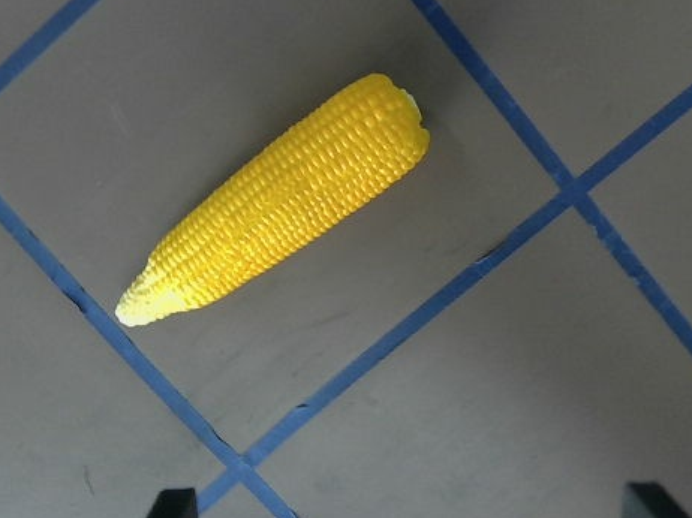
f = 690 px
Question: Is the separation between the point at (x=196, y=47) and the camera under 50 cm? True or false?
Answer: True.

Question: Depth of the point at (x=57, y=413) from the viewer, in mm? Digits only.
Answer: 392

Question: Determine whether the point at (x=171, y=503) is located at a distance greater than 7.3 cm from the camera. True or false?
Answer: True.

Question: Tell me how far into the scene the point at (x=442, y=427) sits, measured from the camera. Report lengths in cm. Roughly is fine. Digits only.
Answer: 39

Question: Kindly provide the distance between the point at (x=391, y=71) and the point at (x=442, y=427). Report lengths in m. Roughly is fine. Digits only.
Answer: 0.20

